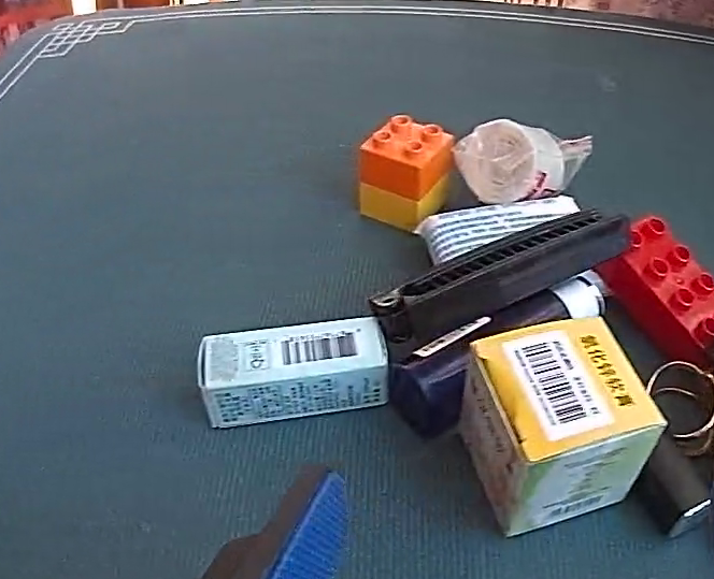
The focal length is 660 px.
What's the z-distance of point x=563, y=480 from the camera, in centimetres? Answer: Approx. 17.6 cm
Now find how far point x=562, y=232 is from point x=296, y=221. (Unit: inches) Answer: Approx. 5.2 in
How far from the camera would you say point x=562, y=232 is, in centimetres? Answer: Approx. 24.2 cm
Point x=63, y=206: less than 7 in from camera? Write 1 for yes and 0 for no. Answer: 0
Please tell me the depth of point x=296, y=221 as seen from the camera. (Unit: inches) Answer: Approx. 12.4 in
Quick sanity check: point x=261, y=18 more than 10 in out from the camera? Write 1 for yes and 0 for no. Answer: 1
